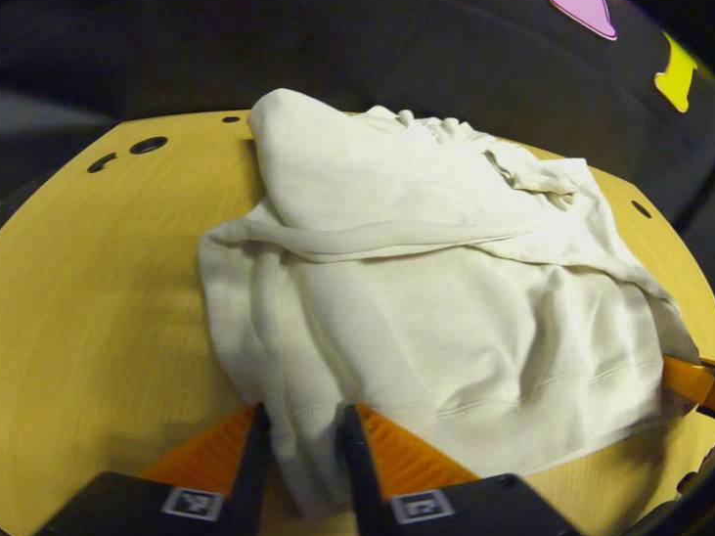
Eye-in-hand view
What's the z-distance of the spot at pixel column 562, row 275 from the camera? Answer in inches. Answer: 8.7 in from the camera.
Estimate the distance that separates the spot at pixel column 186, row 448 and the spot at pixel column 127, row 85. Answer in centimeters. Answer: About 52.6 cm.
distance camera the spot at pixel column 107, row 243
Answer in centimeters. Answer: Somewhere near 19.9 cm.
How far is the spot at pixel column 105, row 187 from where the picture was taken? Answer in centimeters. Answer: It's 25.4 cm away.
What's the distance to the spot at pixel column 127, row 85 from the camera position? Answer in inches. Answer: Looks like 11.7 in.
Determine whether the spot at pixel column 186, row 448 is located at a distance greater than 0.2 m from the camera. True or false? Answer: false
